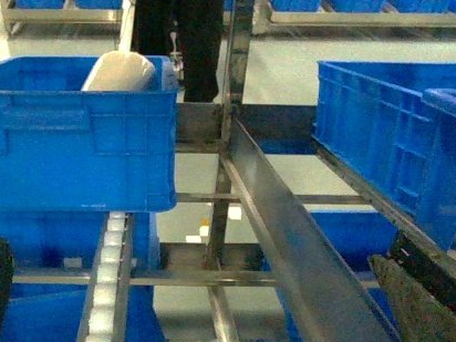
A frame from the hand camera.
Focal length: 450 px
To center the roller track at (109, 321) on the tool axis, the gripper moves 5 cm to the left and 27 cm down.
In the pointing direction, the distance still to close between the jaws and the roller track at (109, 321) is 20 cm.
